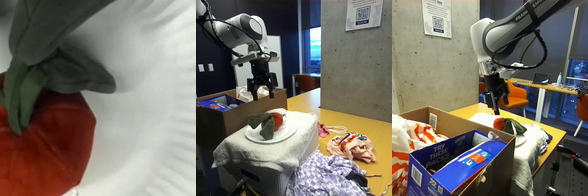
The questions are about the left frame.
I want the depth gap: how far behind the spot at pixel (66, 130) is the white paper plate @ (154, 121)? Roughly is fine. -> about 3 inches
What's the z-distance of the spot at pixel (178, 99) from the camera? Roughly is fine. -> about 11 inches
Depth-wise, which is further back, the spot at pixel (150, 42) or the spot at pixel (42, 99)? -> the spot at pixel (150, 42)
Determine whether the spot at pixel (29, 116) is positioned farther from the camera than the spot at pixel (150, 8). -> no
What's the camera's distance to the spot at pixel (188, 30)? Roughly is fine. -> about 11 inches
What's the length of the vector from the spot at pixel (150, 8) to the white paper plate @ (154, 121)? Roughly is fine. -> about 3 inches
How far is the spot at pixel (188, 30) from the spot at pixel (42, 99)? Roughly is fine. -> about 4 inches
